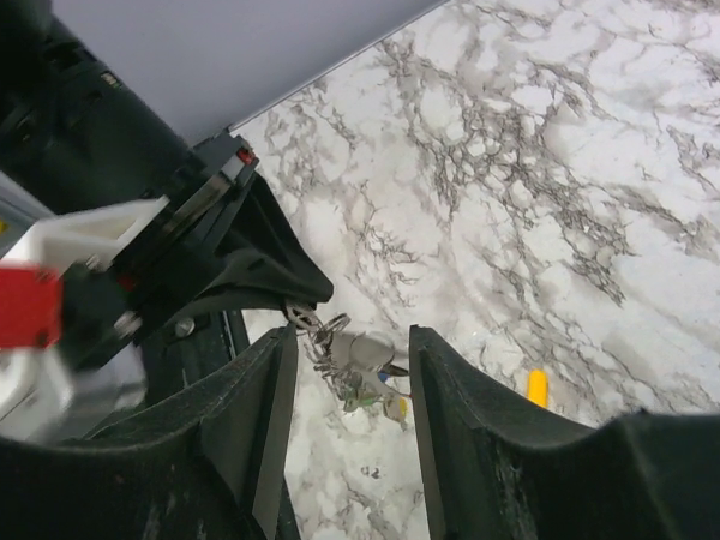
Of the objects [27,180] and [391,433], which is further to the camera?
[391,433]

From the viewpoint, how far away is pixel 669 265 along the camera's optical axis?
0.443 metres

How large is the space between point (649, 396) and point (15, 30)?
1.561ft

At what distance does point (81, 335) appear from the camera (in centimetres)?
11.2

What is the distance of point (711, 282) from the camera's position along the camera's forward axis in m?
0.422

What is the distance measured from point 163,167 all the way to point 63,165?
0.111ft

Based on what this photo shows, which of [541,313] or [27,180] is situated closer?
[27,180]

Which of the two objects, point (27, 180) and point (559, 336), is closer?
point (27, 180)

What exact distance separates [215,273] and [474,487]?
129 millimetres

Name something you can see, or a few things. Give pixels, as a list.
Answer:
- keys (360, 371)

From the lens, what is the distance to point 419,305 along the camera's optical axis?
1.705ft

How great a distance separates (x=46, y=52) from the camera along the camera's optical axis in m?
0.162

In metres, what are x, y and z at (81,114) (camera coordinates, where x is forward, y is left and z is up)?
(0.167, 0.098, 0.055)

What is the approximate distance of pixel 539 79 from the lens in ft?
1.973

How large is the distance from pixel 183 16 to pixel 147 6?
4.8 centimetres

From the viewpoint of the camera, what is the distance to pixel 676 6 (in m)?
0.575

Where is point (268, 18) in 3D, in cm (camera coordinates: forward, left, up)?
(73.0, 14.2, 38.9)

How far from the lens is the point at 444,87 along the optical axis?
657 millimetres
